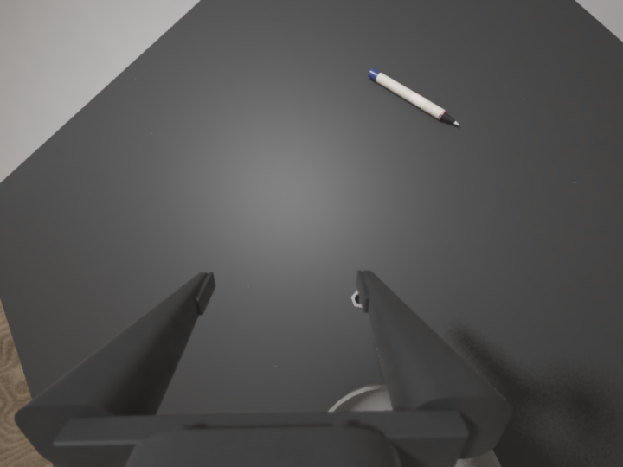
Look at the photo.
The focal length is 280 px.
Q1. what is distance of the nut near (x=355, y=301) to the camera
A rough figure will do. Tell me briefly.
A1. Around 11in.

Q2. More than 20in between the camera and the spot at (x=433, y=37)?
A2. No.

Q3. Estimate depth: the pen near (x=411, y=96). A rough figure will do. Answer in a sentence.
A3. That's 12in.

